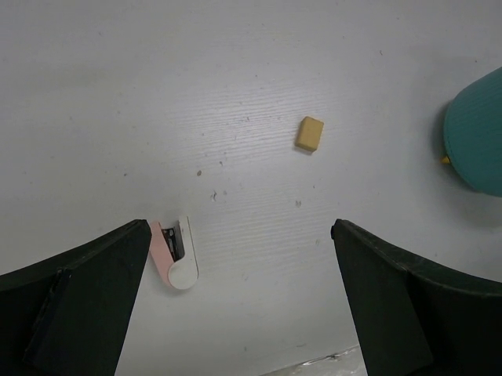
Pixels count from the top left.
Sorting the pinkish stapler and the tan eraser by pixel row counted from the top, largest first, which ends up first in the list: the tan eraser or the pinkish stapler? Answer: The pinkish stapler
Which side of the tan eraser is the pinkish stapler not on, left or right? Answer: Right
To list the pinkish stapler ahead of the tan eraser when naming things across the image from one edge to the other, which edge, right or left, do you begin at? Answer: Left
